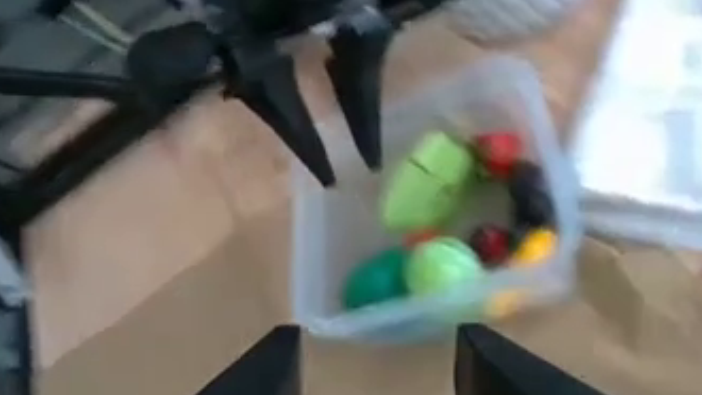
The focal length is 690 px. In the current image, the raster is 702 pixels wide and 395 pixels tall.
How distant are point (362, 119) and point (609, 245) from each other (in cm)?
16.7

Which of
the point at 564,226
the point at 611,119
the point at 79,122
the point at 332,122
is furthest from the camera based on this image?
the point at 79,122

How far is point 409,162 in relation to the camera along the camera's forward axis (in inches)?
18.39

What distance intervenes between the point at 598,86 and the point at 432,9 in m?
0.14

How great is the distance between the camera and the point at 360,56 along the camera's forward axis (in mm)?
375

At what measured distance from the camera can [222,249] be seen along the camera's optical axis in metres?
0.57

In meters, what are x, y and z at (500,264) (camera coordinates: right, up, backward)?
(0.093, -0.042, -0.432)

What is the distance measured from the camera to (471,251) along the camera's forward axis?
420 millimetres

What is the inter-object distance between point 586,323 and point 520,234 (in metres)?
0.07

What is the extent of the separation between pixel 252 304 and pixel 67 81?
0.32 m

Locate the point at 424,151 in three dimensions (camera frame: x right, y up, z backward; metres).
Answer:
(0.049, 0.030, -0.466)

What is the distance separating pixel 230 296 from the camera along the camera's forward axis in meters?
0.54

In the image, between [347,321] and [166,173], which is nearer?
[347,321]

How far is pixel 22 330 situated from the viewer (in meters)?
0.63

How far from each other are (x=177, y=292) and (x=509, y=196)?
28.1 cm

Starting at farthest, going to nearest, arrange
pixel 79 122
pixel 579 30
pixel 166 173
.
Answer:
pixel 79 122 > pixel 166 173 > pixel 579 30

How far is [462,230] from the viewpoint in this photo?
462 millimetres

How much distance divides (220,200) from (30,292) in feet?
0.74

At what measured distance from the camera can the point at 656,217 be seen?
407 millimetres

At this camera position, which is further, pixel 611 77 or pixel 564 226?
pixel 611 77

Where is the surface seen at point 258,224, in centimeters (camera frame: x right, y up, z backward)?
(-7.7, -2.3, -57.0)

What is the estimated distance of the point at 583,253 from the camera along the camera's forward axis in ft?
1.37
